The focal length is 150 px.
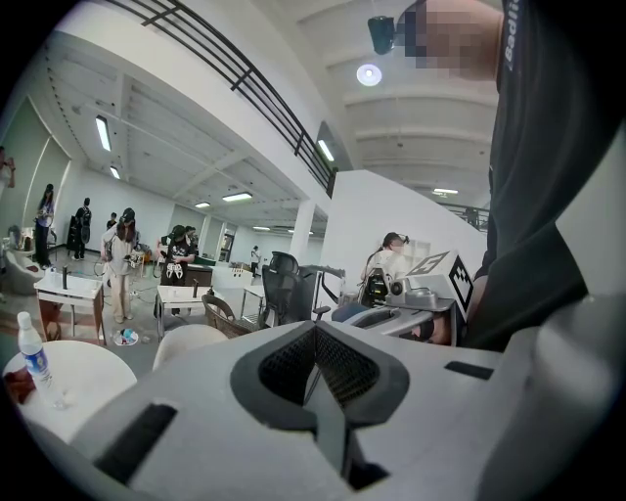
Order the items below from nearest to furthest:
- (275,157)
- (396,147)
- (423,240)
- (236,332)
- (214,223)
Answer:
1. (236,332)
2. (275,157)
3. (423,240)
4. (396,147)
5. (214,223)

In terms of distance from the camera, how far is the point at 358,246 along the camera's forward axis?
309.2 cm

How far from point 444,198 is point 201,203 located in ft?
30.378

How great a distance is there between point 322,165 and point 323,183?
1.487 feet

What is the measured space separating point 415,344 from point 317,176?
12.213 feet

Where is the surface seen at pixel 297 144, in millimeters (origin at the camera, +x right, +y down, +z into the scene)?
(-278, -2028, 2487)

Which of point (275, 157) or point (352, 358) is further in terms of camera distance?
point (275, 157)

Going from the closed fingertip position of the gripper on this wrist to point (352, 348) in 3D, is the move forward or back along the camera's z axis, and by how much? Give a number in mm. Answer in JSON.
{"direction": "back", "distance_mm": 41}

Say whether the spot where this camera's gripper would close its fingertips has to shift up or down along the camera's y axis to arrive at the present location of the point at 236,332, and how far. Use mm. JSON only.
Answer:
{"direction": "down", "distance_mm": 515}

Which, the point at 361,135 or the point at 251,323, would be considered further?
the point at 361,135

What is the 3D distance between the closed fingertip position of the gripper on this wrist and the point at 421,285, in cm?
13.5

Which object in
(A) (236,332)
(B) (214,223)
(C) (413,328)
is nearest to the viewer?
(C) (413,328)

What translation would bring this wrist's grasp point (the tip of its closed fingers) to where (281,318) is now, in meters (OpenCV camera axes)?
(-0.273, 0.537, 1.067)

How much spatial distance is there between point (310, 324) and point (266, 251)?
224.93 inches

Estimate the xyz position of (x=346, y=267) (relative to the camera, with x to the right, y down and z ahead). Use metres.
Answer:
(0.740, 0.393, 3.111)

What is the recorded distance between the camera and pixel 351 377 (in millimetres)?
67

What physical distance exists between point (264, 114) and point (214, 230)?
5280mm

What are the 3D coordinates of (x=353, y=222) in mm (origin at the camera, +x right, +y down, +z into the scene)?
(936, -609, 3250)

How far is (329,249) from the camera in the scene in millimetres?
3390

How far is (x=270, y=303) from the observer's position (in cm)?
124.4

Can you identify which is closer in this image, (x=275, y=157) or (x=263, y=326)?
(x=263, y=326)

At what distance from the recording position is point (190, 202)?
182.86 inches

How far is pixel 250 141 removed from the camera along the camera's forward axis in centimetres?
150.1

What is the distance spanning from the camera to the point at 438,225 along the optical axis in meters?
2.451

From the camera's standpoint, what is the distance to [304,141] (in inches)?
105.24

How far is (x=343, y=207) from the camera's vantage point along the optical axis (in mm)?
3434

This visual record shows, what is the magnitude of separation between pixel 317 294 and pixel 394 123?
201.51 inches
